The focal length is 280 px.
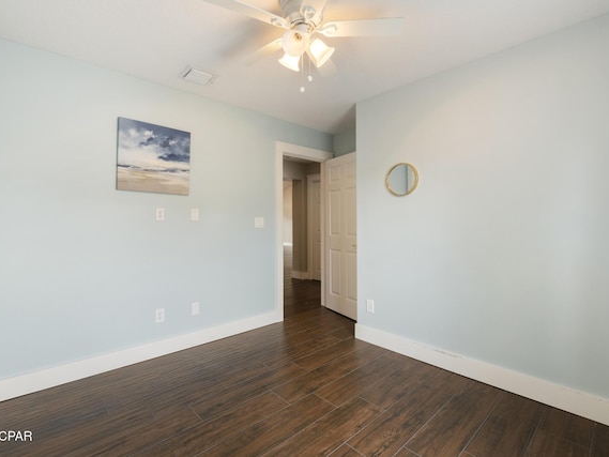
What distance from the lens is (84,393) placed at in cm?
195

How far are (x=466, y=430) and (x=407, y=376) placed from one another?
602mm

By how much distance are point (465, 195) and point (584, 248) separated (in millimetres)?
775

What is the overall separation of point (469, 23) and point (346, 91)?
3.65ft

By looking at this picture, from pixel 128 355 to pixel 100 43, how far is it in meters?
2.40

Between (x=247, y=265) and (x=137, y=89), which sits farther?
(x=247, y=265)

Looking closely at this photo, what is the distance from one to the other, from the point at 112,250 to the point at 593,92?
3.54 meters

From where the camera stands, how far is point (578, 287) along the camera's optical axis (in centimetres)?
183

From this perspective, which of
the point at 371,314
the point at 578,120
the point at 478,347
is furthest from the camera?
the point at 371,314

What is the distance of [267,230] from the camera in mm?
3341

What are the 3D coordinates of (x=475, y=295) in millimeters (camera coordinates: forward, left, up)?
(2233, -1326, -523)

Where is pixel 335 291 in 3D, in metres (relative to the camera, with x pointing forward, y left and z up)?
(3.87, -0.42, -0.86)

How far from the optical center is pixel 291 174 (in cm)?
602

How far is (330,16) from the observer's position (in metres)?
1.74

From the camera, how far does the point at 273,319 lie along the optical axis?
335 centimetres

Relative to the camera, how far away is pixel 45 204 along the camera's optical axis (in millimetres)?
2005

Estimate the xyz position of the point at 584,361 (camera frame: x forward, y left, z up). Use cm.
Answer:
(181, -175, -83)

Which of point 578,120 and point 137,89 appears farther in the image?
point 137,89

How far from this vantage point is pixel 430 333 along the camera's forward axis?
8.11 ft

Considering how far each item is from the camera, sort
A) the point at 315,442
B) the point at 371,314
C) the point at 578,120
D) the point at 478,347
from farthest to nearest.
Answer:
the point at 371,314 → the point at 478,347 → the point at 578,120 → the point at 315,442

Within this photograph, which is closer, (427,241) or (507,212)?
(507,212)

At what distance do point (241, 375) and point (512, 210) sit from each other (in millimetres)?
2372

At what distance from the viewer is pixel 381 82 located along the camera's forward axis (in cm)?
256
